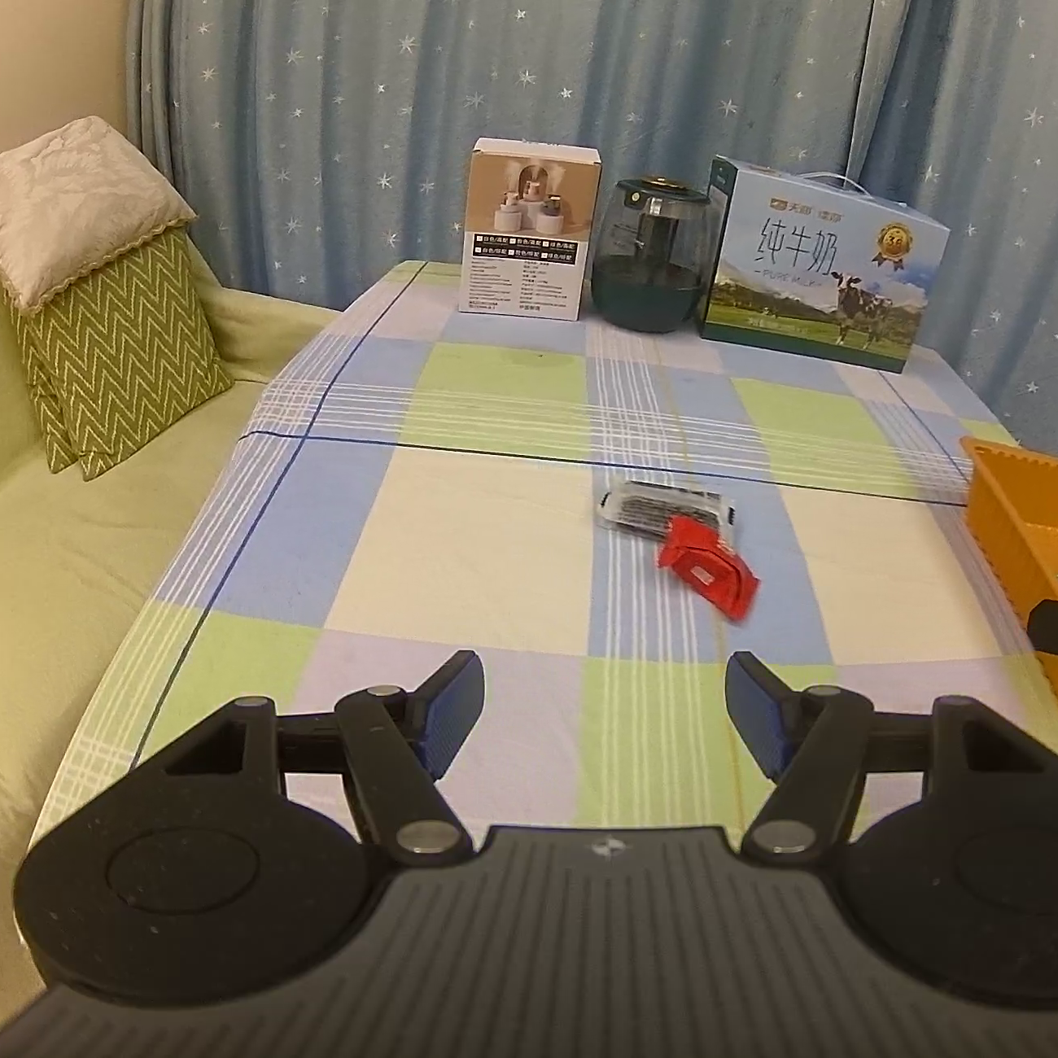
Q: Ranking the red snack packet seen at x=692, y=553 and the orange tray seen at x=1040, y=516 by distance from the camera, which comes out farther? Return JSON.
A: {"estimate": "orange tray"}
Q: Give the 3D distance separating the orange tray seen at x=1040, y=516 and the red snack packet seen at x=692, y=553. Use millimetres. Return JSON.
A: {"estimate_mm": 389}
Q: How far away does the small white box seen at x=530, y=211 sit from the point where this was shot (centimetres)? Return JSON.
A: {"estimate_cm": 56.6}
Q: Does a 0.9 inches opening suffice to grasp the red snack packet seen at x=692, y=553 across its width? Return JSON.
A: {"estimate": false}
